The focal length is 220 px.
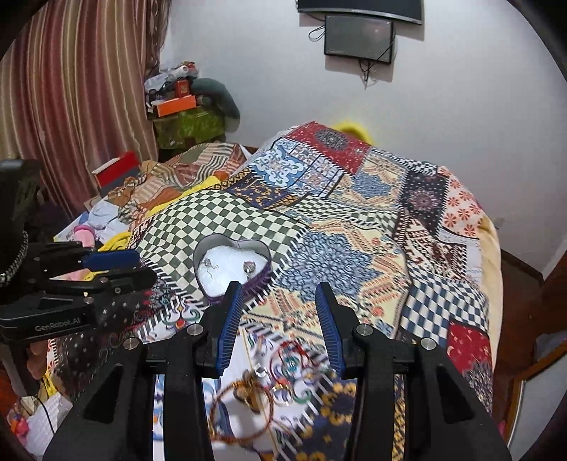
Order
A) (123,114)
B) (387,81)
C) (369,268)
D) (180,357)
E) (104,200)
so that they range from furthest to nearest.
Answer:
(123,114)
(387,81)
(104,200)
(369,268)
(180,357)

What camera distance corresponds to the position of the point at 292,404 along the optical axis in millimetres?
143

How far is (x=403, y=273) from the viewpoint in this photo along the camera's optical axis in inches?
9.65

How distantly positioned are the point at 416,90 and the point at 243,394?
4.684 feet

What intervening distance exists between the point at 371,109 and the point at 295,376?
1.379m

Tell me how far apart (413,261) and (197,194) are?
40.6 cm

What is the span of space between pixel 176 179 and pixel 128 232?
16.07 inches

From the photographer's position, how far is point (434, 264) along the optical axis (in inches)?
12.18

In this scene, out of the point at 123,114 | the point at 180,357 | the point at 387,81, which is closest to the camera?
the point at 180,357

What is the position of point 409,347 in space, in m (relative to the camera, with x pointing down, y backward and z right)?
(0.045, -0.066, 0.052)

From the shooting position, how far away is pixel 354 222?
361mm

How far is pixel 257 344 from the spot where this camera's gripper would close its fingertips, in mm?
91

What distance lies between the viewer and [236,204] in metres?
0.366

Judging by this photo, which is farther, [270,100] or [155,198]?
[270,100]

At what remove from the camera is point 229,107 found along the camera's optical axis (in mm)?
1450

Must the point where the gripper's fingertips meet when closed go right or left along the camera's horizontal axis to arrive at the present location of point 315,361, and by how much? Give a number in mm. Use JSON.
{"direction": "right", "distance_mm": 35}

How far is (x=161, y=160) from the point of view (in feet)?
5.423

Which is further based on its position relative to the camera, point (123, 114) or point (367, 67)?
point (123, 114)

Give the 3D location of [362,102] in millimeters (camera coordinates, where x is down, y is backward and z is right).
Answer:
(-794, -1072, 520)

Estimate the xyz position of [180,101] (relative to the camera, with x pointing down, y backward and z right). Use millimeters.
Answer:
(-905, -1184, -649)

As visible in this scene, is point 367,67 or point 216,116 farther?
point 216,116

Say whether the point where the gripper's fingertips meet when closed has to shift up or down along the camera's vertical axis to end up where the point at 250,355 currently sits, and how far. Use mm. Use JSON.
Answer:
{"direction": "down", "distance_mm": 75}

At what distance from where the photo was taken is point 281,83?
4.028 ft

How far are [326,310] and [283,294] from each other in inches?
6.70

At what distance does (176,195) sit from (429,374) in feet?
2.848

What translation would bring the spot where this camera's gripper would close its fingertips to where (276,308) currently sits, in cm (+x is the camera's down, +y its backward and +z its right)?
(4.6, -10.5, 0.0)

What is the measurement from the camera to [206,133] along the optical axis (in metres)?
1.497
